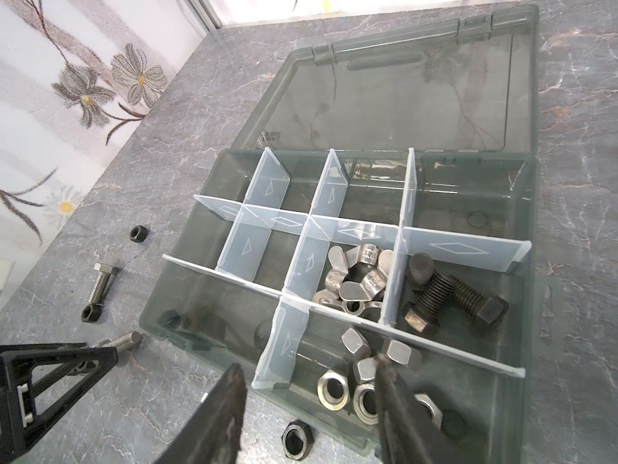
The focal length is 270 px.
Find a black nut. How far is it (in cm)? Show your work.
Pixel: (296, 436)
Edge pixels: (283, 433), (311, 447)
Size in pixels = sqrt((311 - 283)^2 + (447 - 433)^2) = 31 px
True size ≈ 2.3 cm
Distance = focal length * true size / size in pixels = 270 * 2.3 / 31 = 20.0 cm
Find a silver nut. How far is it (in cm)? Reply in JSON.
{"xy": [352, 339], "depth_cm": 20.0}
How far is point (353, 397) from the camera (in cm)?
20.2
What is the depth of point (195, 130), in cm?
45.9
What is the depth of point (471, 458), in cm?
16.7
